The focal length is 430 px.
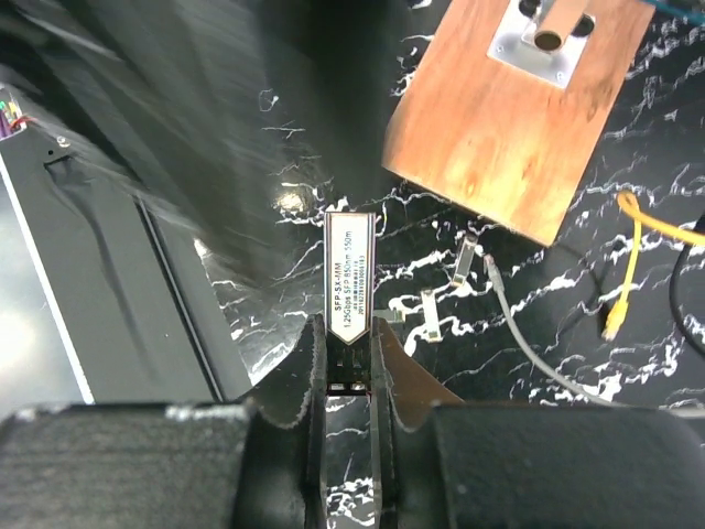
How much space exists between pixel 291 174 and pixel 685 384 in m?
0.50

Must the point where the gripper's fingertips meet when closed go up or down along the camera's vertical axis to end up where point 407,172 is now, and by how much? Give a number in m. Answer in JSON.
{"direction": "up", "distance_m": 0.128}

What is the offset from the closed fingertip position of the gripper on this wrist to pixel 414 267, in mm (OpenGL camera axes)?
(66, 22, -334)

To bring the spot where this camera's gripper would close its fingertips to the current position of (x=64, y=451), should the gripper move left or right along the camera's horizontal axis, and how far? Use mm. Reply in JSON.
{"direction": "left", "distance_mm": 20}

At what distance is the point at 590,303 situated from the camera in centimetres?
47.9

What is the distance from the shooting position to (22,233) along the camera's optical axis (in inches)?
19.12

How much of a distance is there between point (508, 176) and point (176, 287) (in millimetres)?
392

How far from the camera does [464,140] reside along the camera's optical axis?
1.598 feet

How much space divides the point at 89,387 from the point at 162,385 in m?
0.08

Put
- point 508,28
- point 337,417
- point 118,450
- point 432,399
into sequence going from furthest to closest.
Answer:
point 508,28, point 337,417, point 432,399, point 118,450

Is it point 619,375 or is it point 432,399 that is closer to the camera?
point 432,399

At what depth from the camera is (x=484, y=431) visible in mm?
33

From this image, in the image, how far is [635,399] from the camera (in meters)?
0.47

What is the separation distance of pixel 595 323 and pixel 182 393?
1.512 ft

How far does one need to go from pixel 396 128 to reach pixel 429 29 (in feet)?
0.46

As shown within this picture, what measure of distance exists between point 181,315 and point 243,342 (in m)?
0.08

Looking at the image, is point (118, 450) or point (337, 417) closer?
point (118, 450)

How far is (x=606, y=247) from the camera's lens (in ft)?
1.60

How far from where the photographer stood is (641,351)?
473 mm

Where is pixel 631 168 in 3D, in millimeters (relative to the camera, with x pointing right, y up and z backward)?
(320, 118, -498)

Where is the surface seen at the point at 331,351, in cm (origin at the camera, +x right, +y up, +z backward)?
(-0.7, -2.3, -12.2)

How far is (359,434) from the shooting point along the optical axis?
463 mm

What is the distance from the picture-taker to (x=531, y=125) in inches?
19.27

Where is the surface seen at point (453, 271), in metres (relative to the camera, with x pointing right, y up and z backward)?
(0.108, -0.003, -0.482)

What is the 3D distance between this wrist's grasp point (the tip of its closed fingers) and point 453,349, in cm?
34.8

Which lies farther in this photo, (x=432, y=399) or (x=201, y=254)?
(x=201, y=254)

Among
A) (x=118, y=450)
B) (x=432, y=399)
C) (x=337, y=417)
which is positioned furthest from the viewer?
(x=337, y=417)
